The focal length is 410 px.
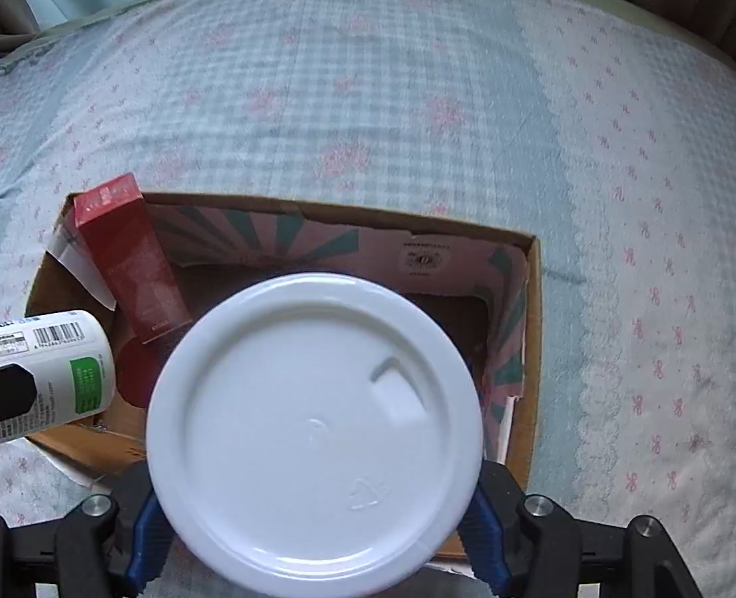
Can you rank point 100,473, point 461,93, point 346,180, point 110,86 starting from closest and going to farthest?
point 100,473
point 346,180
point 461,93
point 110,86

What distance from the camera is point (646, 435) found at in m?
0.26

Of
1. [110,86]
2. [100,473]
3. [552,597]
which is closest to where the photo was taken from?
[552,597]

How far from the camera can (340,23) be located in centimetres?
39.1

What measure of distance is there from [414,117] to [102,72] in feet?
1.41

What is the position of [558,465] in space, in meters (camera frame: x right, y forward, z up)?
(0.143, 0.259, -0.118)

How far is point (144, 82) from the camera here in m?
0.39

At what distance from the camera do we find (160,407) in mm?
74

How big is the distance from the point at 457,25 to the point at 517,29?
0.241 feet

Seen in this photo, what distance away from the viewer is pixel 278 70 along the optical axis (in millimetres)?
376

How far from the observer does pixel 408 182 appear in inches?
12.78

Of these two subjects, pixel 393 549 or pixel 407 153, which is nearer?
pixel 393 549

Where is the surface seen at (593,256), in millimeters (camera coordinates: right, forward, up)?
(187, 300, 36)

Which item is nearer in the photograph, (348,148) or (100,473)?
(100,473)

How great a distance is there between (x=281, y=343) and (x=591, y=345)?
0.28 m

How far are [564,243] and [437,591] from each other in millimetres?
280

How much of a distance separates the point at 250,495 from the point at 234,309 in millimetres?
38

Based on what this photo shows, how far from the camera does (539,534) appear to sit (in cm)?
6.7

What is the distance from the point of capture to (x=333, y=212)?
0.21 metres

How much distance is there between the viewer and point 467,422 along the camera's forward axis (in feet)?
0.26

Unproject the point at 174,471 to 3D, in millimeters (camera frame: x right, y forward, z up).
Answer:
(-38, 69, -34)

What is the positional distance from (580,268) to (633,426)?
0.436ft

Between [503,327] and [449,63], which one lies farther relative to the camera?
[449,63]
